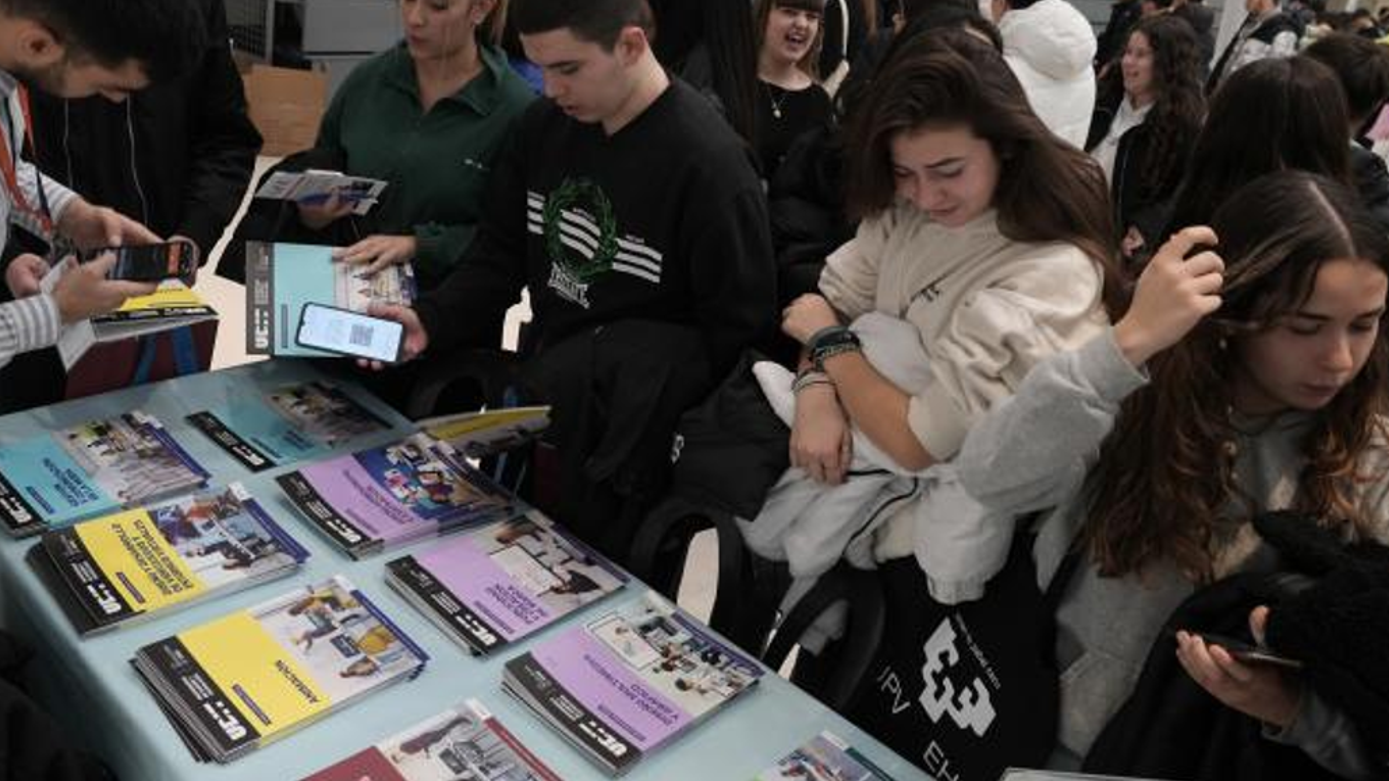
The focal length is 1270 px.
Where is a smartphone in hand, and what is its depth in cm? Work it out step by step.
Position in the image: (151, 261)
Edge pixels: (84, 261), (197, 261)
Span in the image = 197 - 84 = 113 px
Physical span ≈ 14.3 cm
Depth = focal length · physical span / span in the image = 1270 · 14.3 / 113 = 160.7 cm
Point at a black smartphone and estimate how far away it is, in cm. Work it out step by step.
Position in the image: (1248, 650)
Edge pixels: (1193, 633), (1300, 667)
Span in the image = √((1300 - 1193)² + (667 - 633)²) = 112 px
Physical span ≈ 10.2 cm
Depth = focal length · physical span / span in the image = 1270 · 10.2 / 112 = 115.7 cm
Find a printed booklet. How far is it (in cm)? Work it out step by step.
Position in the image: (272, 665)
Edge pixels: (159, 699), (406, 636)
Span in the image = √((406 - 159)² + (699 - 636)²) = 255 px
Physical span ≈ 27.1 cm
Depth = focal length · physical span / span in the image = 1270 · 27.1 / 255 = 135.0 cm
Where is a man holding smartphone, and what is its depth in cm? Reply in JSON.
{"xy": [607, 243], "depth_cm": 177.4}
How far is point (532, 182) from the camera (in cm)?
188.5
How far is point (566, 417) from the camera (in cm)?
172.7
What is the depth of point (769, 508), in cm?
160.0
